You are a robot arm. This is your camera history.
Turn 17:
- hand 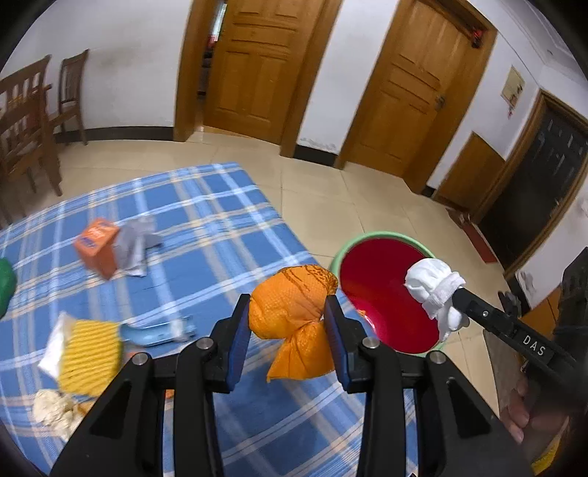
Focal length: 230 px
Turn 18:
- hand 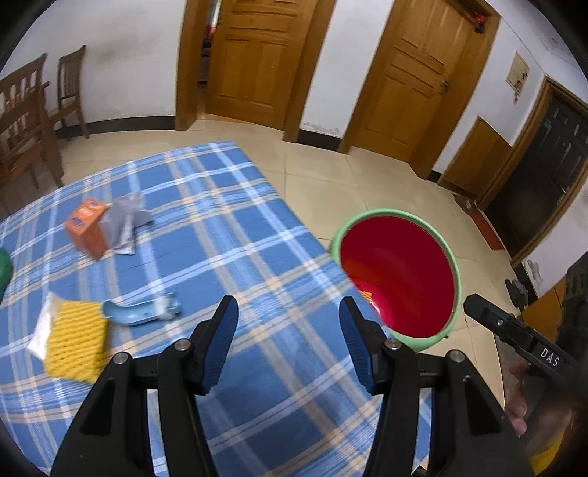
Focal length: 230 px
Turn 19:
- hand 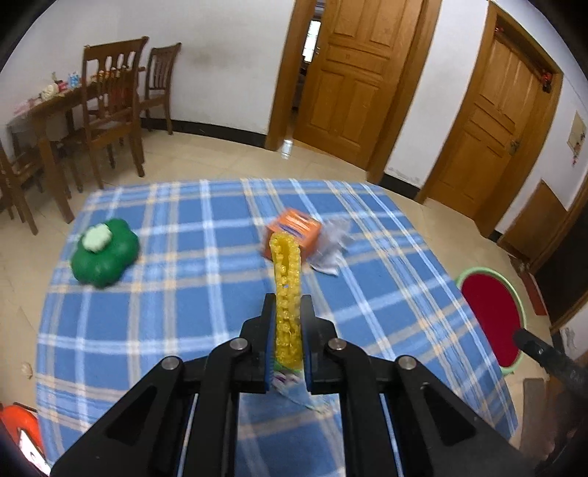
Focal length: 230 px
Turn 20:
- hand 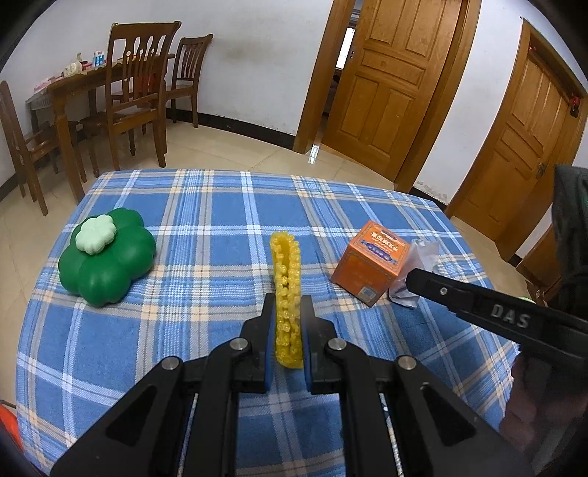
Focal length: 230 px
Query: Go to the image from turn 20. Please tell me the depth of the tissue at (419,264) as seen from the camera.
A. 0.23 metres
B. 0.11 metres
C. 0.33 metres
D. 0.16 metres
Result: D
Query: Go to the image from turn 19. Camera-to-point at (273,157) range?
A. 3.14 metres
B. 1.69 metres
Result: B
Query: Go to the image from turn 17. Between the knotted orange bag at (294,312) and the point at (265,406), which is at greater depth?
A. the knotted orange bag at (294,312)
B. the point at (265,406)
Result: B
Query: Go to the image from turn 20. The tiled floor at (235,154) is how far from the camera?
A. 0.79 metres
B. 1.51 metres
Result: B
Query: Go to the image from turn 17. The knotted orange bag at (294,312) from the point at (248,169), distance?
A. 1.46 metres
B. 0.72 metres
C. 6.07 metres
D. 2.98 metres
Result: A
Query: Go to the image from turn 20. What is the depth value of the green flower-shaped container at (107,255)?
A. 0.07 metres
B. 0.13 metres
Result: B
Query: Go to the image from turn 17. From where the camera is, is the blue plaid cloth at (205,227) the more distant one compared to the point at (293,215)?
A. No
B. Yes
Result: A
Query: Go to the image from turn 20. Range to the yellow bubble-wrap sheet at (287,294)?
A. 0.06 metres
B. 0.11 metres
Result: B
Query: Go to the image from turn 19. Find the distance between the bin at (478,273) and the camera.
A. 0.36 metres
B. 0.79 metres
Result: A
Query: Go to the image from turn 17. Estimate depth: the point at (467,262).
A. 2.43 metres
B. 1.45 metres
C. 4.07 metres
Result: B
